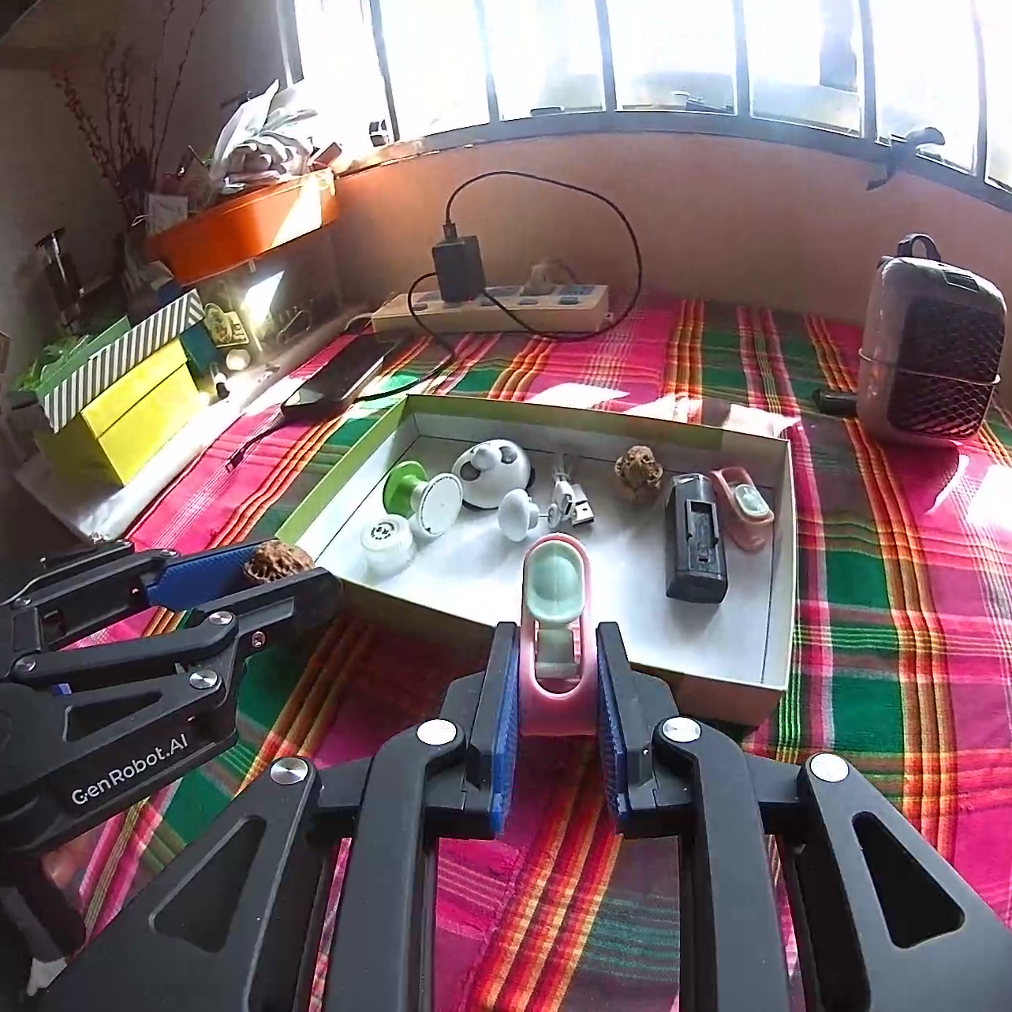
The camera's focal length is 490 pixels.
Input: After turning this image 90 degrees to the left, is the walnut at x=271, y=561 in the top or bottom half?
[a] bottom
[b] top
Output: [a]
Input: Say the walnut is blown leftward. Does it drift toward the middle or the edge of the image?
[a] the edge
[b] the middle
Output: [a]
